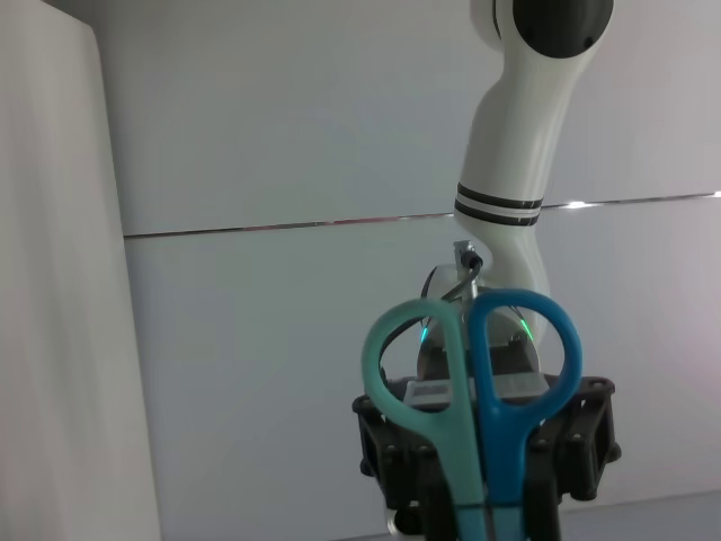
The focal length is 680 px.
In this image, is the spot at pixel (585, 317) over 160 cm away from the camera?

No.

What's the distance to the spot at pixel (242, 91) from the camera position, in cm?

About 73.2 cm.

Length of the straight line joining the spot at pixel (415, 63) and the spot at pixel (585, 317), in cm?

36.6 cm

